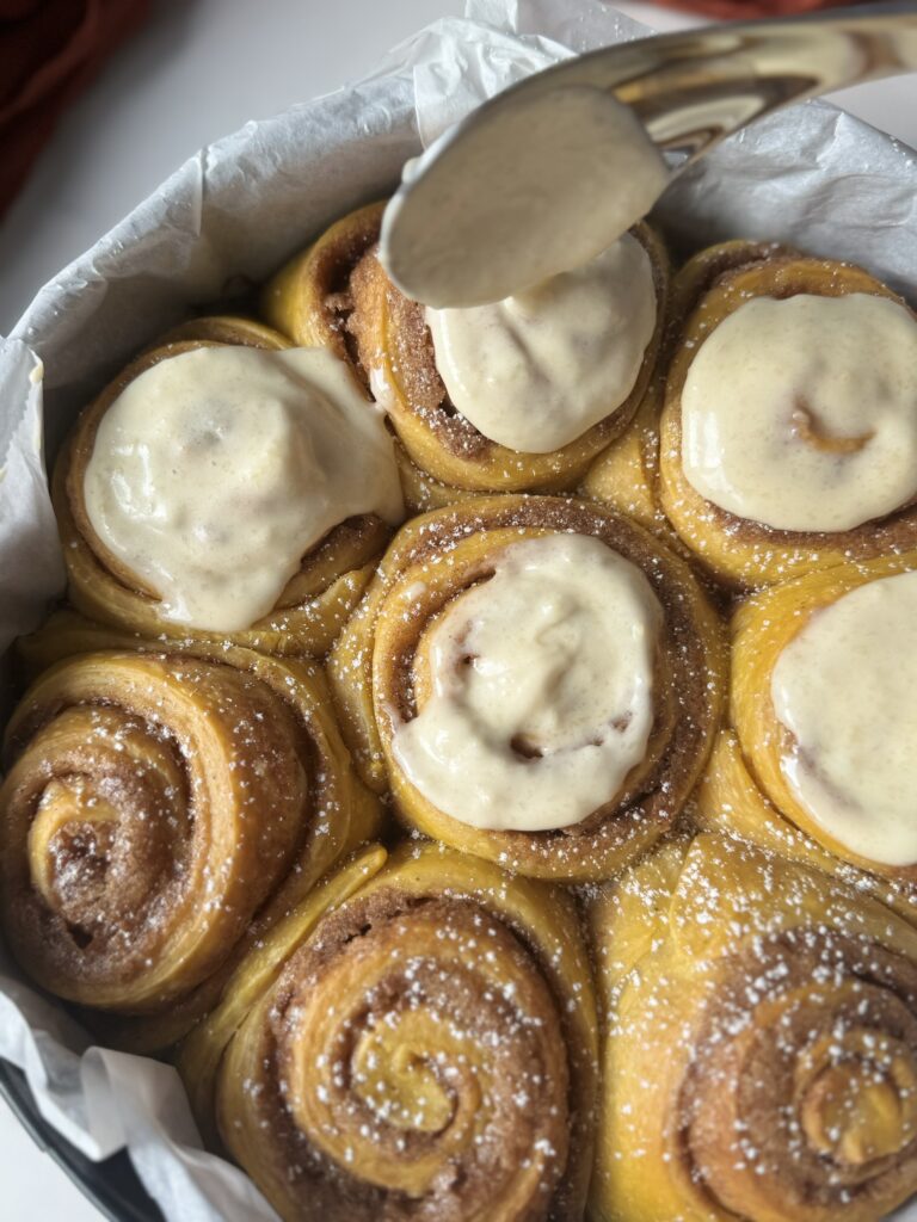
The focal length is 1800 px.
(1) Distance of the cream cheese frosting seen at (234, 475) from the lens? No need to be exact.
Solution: around 36 cm
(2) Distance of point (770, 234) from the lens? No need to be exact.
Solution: around 40 cm
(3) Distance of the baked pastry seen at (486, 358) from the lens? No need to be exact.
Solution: around 36 cm
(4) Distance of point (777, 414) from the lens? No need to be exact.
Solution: around 37 cm
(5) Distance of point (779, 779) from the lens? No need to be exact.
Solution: around 36 cm
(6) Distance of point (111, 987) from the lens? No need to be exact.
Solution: around 35 cm
